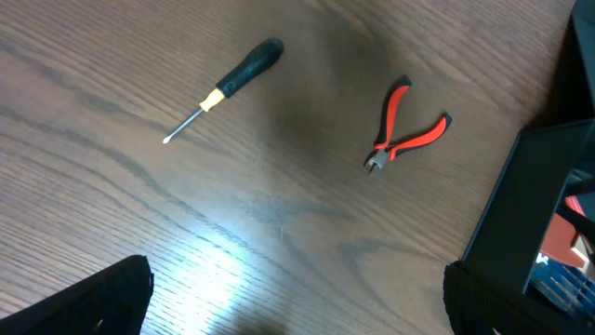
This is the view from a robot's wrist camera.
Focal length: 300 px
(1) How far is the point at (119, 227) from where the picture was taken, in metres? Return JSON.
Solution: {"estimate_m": 0.292}
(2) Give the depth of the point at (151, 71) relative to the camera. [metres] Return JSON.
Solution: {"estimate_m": 0.301}
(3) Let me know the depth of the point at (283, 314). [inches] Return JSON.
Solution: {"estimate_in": 12.0}
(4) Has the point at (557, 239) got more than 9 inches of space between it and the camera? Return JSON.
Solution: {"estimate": true}
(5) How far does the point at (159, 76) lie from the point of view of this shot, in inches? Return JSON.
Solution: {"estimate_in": 11.9}
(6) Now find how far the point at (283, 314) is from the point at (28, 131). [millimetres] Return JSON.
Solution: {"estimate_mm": 306}
